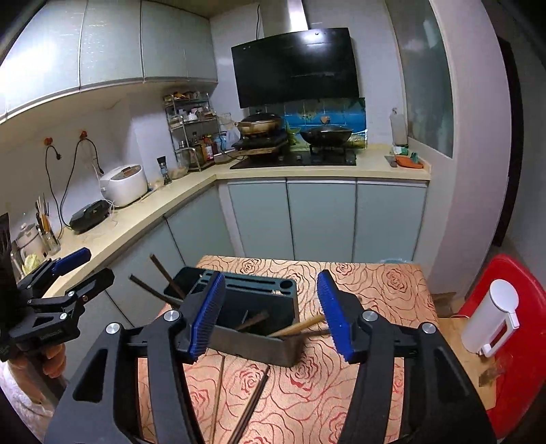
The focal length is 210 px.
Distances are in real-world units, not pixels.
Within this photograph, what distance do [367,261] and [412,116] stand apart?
3.129ft

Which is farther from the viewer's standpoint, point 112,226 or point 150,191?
point 150,191

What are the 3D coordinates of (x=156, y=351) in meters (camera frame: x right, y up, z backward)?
(-0.042, -0.046, -0.058)

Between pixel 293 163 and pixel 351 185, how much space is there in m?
0.339

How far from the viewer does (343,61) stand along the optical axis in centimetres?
97.7

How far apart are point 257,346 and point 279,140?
3.914 feet

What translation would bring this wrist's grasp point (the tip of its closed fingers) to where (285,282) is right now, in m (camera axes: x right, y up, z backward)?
(0.019, -0.048, -0.169)

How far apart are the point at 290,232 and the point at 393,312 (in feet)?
2.947

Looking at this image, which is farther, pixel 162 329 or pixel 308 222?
pixel 308 222

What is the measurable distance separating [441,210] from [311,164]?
696mm

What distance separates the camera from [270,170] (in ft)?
3.590

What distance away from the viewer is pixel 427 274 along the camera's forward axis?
782 mm

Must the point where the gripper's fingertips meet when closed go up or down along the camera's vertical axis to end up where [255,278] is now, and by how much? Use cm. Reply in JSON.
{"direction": "down", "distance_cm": 4.6}

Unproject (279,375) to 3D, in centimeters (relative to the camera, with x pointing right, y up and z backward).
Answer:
(1.5, -26.7, -30.3)

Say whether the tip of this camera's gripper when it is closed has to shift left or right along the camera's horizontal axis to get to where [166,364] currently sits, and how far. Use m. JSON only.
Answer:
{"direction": "left", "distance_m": 0.036}

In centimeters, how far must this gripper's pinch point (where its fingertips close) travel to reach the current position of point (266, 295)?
16.3

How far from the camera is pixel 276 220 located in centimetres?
123.2

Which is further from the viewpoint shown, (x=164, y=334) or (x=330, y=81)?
(x=330, y=81)

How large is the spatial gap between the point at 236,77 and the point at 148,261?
4.379 ft

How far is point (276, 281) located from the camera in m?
0.299

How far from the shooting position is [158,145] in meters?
1.196

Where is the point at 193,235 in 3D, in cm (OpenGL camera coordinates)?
(-41.9, -5.9, -108.4)

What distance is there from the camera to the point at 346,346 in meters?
0.069

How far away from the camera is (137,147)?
3.421 feet

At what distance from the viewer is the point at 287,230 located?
48.94 inches

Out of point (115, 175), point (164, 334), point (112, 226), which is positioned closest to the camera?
point (164, 334)

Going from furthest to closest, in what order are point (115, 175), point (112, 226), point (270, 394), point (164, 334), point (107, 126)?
point (107, 126) → point (115, 175) → point (112, 226) → point (270, 394) → point (164, 334)
